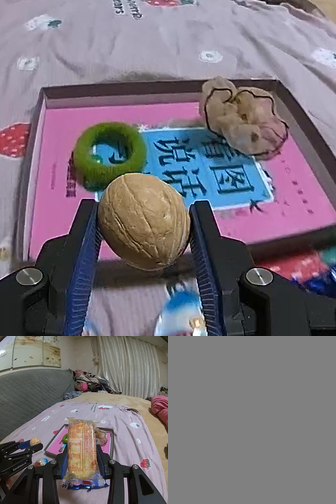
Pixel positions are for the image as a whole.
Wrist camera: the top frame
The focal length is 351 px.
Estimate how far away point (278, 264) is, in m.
0.266
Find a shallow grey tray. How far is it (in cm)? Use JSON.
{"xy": [326, 156], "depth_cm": 34.1}
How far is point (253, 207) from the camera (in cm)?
31.3
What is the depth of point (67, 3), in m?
0.677
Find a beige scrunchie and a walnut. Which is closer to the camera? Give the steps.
Beige scrunchie: at (245, 117), depth ≈ 37.5 cm
Walnut: at (144, 228), depth ≈ 10.1 cm
Compare the depths: 10.1 < 37.5
Closer: walnut
